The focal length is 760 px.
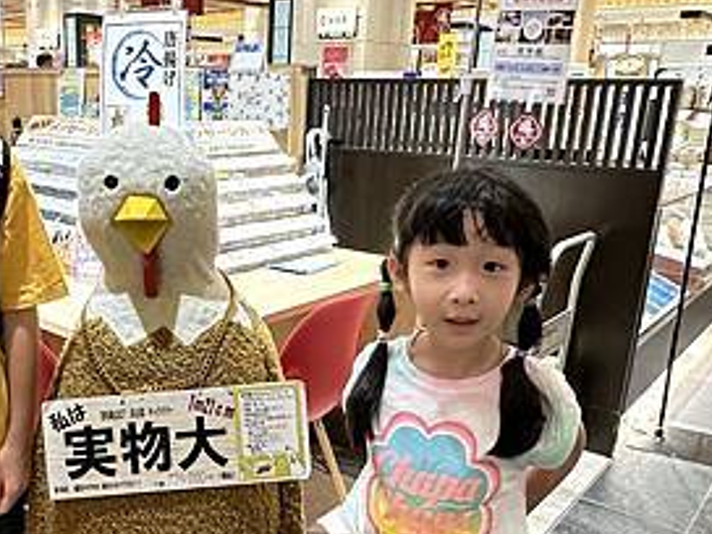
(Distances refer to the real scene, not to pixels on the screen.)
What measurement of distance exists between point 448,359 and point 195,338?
387 mm

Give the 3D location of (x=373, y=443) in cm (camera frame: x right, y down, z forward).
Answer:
(2, 28, 122)

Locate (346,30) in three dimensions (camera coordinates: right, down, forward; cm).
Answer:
(-19, -304, 1015)

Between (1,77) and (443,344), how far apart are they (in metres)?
6.78

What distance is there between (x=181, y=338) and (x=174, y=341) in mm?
14

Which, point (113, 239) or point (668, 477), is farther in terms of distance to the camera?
point (668, 477)

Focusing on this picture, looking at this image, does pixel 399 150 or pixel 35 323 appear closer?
pixel 35 323

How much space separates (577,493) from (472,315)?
6.99 ft

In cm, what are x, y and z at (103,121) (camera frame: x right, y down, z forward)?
(-98, -56, 284)

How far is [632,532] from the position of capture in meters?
2.74

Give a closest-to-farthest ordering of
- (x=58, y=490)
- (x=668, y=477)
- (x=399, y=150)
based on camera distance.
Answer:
(x=58, y=490)
(x=668, y=477)
(x=399, y=150)

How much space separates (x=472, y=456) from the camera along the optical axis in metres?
1.16

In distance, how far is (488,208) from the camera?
3.60 ft

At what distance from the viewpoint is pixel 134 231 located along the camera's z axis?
3.53 feet

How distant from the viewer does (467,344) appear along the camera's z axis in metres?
1.16

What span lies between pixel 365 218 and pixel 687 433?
1749mm

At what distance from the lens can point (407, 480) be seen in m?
1.18

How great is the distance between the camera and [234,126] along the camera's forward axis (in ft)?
9.48

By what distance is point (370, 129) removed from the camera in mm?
3956

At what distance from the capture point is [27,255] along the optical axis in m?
1.21

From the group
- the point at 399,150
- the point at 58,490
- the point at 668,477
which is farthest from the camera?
the point at 399,150

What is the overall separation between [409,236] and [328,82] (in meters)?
3.03

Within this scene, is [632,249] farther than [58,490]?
Yes
